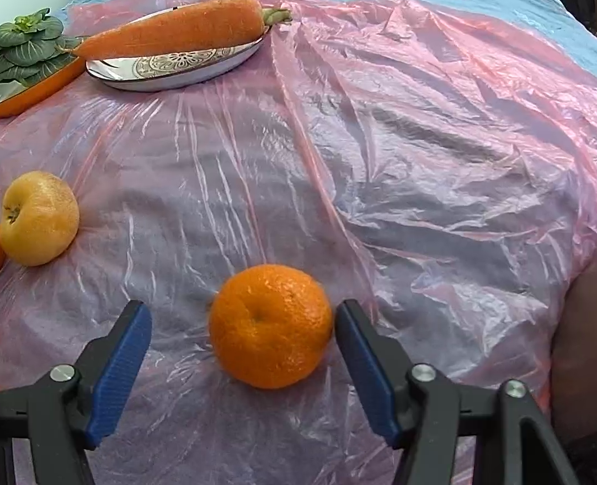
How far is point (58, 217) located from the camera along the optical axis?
140 mm

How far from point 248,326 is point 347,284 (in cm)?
4.8

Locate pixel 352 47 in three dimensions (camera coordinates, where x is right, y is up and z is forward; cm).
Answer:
(5.3, 16.7, 25.9)

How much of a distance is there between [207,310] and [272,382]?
4.2 centimetres

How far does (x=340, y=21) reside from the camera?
0.298m

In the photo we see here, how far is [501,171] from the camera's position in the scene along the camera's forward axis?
6.29 inches

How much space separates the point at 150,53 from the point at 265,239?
230mm

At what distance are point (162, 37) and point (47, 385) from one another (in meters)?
0.292

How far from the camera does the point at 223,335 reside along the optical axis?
11.0 cm

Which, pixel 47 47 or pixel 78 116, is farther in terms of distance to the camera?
pixel 47 47

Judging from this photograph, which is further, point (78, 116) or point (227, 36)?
point (227, 36)

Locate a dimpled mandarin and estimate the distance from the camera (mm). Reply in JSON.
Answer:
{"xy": [270, 325], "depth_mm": 106}

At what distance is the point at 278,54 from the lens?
240 mm

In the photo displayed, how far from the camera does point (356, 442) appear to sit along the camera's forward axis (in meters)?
0.106

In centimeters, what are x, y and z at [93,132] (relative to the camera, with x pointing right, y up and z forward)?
(-14.5, 7.8, 20.2)

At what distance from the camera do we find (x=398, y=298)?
0.132 metres

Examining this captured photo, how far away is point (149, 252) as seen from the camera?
0.149m

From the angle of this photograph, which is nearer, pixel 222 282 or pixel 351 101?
pixel 222 282
